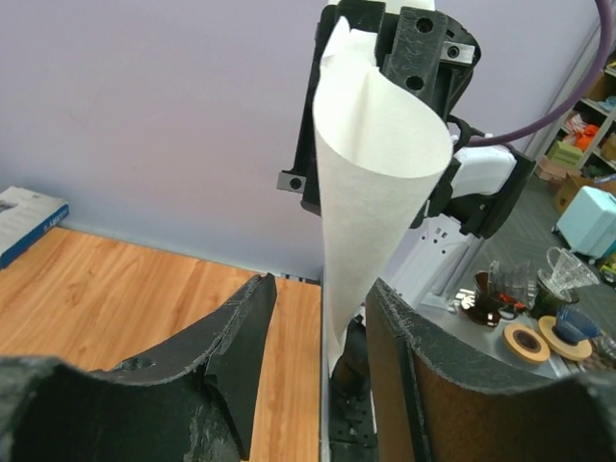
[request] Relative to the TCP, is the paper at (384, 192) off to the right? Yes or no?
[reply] yes
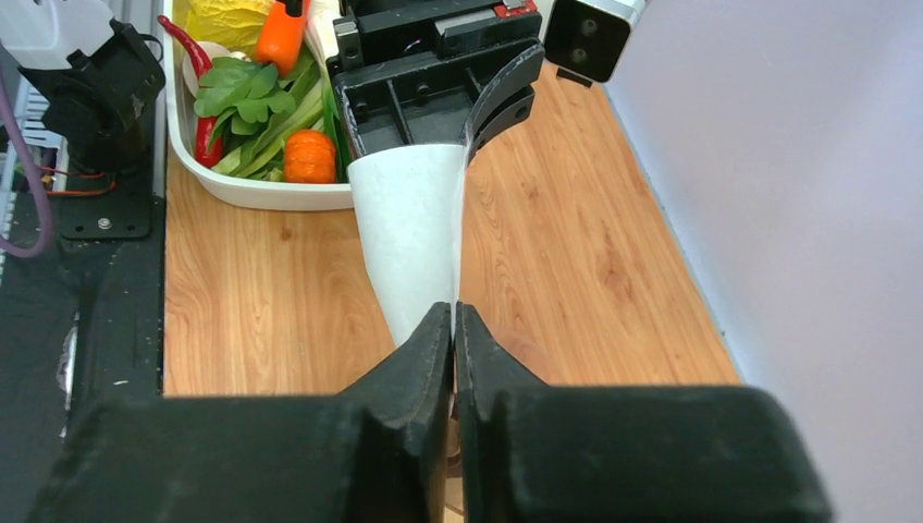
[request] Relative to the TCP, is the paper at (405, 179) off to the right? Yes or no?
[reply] no
